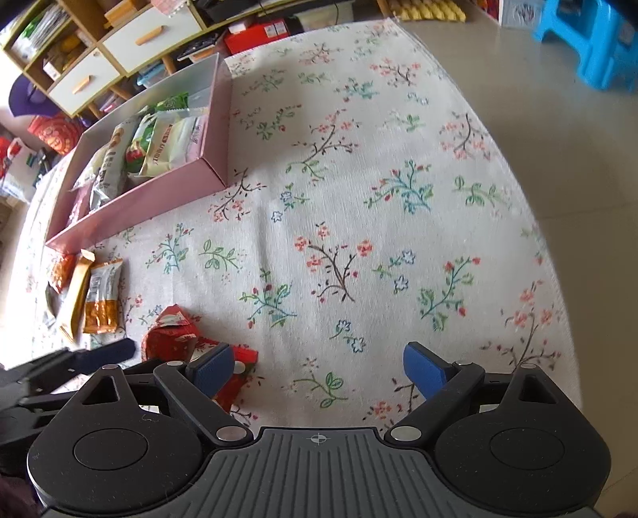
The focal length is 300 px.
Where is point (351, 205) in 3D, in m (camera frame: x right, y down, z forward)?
(0.022, -0.049, 0.203)

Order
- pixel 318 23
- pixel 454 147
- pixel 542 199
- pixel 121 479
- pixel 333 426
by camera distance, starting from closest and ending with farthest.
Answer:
pixel 121 479 → pixel 333 426 → pixel 454 147 → pixel 542 199 → pixel 318 23

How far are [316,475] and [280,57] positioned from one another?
0.397m

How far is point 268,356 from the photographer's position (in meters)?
0.182

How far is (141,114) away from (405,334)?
1.154 feet

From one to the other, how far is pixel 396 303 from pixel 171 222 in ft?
0.664

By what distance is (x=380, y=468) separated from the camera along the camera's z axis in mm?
46

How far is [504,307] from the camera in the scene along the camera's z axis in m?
0.154

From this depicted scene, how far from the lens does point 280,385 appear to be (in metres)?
0.175

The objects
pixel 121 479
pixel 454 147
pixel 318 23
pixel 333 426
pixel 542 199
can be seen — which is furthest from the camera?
pixel 318 23

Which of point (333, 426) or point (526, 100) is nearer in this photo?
point (333, 426)

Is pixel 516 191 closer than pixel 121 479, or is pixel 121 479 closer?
pixel 121 479

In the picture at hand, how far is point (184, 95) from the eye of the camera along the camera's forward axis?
0.887 feet

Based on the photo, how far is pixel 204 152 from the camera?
203mm

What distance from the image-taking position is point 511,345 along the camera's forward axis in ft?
0.478

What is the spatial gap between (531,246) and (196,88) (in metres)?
0.394

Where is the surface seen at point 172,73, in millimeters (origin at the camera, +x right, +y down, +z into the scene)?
(-578, -792, 857)

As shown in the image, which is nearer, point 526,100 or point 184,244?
point 184,244

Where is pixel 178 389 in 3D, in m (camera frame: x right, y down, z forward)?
(-0.039, 0.031, 0.071)

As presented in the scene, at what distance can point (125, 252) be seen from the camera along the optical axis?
246 mm

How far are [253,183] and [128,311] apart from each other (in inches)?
6.19

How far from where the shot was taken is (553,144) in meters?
0.507

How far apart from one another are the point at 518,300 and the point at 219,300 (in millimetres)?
200
